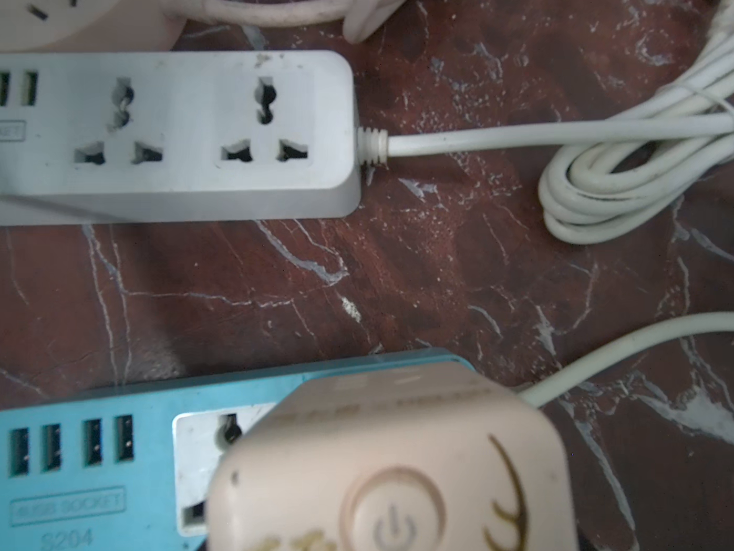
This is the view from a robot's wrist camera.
Input: In this photo, does the white power strip near 127,133 lie less than 11 in from the point the shot was taken from? Write 1 for yes and 0 for no.
Output: 1
Input: In this photo, does the point at 289,21 lie less than 4 in from the point the shot was taken from? Write 1 for yes and 0 for no.
Output: 0
Input: In this photo, does the plug near 391,493 lie less than 4 in from the point the shot was taken from? Write 1 for yes and 0 for no.
Output: 1
Input: In this photo, does the point at 639,306 lie less than 10 in from the point the shot was taken from? Write 1 for yes and 0 for no.
Output: 1
